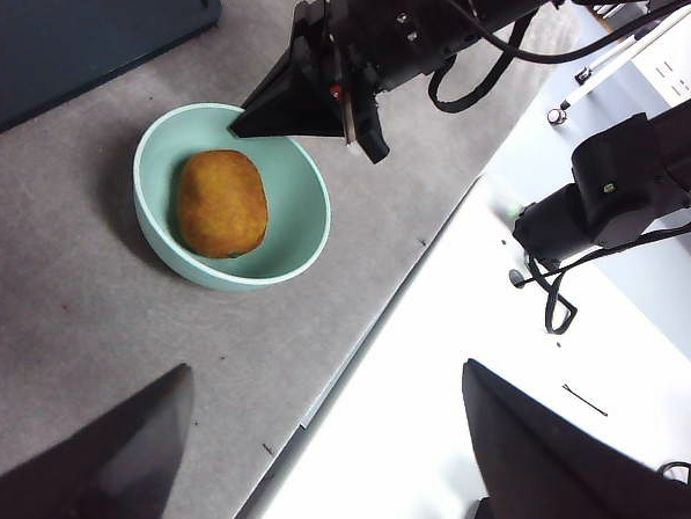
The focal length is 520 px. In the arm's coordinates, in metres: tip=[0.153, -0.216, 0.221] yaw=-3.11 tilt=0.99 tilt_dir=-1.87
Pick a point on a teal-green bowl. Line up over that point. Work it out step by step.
Teal-green bowl: at (193, 128)
Spot straight below the gripper: (162, 487)
Offset right in the picture ~ -0.024 m (as if seen from straight overhead; perspective puts the point's pixel right of the landing spot)
Offset up in the picture ~ 0.196 m
Picture right, in the arm's axes = (cos(yaw), sin(yaw)) = (cos(-3.11), sin(-3.11)) = (-1.000, -0.032)
Picture up, in the arm's axes = (-sin(yaw), cos(yaw)) = (0.032, -1.000)
Move = offset right * picture right + offset up * picture up = -0.024 * (-1.000, -0.032) + 0.196 * (0.032, -1.000) = (0.030, -0.195) m
Target = tip + move = (0.153, -0.216) + (0.030, -0.195) = (0.183, -0.411) m
Distance to move = sqrt(0.030**2 + (-0.195)**2) = 0.197 m
Lined up to begin with (within 0.02 m)? 0.197 >= 0.02, so no
